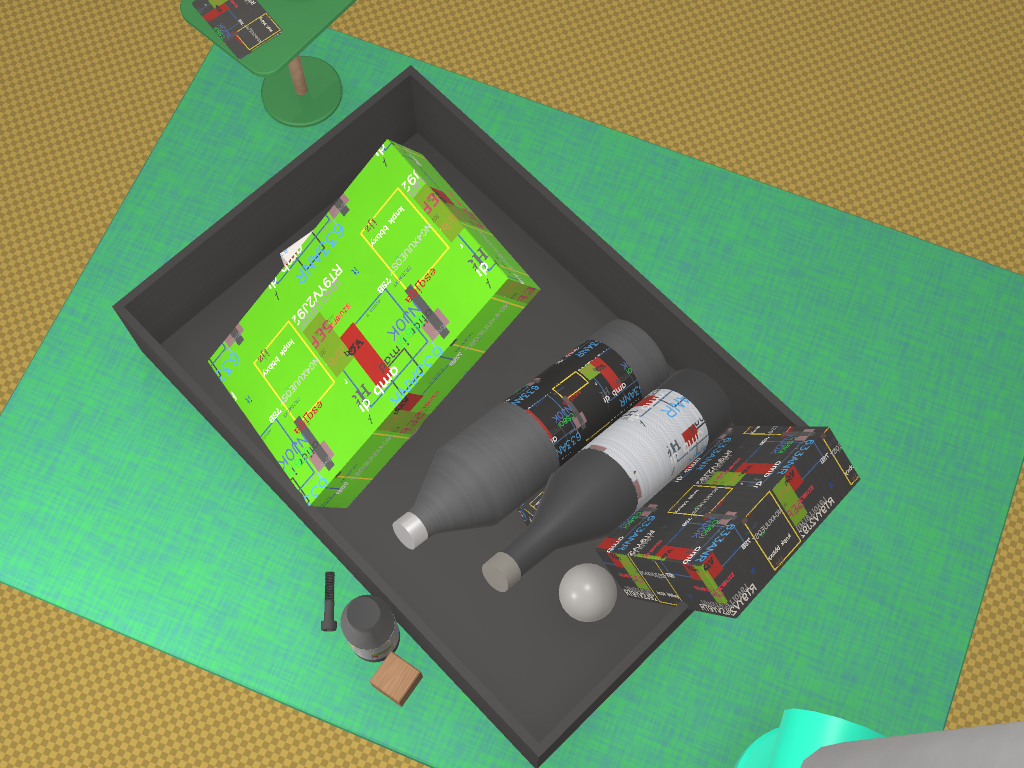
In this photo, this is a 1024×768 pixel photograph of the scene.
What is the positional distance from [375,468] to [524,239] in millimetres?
345

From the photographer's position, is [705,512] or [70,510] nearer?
[705,512]

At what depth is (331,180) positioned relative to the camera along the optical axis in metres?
1.50

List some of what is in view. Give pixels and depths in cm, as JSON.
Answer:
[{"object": "block", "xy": [396, 678], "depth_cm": 132.4}, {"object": "bottle", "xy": [618, 472], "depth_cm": 124.2}]

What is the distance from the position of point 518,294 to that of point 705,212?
0.38 meters

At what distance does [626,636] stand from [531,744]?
0.19m

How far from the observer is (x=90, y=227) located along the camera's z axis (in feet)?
7.40

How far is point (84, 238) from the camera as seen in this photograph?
225.0 cm

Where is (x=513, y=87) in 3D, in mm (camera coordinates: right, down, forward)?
(3, -502, 2350)

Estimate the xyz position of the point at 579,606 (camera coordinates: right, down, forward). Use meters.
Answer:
(0.065, 0.214, 1.333)

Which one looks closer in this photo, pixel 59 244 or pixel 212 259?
pixel 212 259

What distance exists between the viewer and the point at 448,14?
2402 mm

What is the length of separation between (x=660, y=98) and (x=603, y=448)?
122.3cm

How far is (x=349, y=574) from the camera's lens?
1.40 meters

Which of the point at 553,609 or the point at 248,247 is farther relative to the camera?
the point at 248,247

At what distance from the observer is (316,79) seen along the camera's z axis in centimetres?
159.0

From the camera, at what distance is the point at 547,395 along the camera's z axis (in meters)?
1.30

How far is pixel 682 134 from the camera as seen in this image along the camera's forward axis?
2.32m
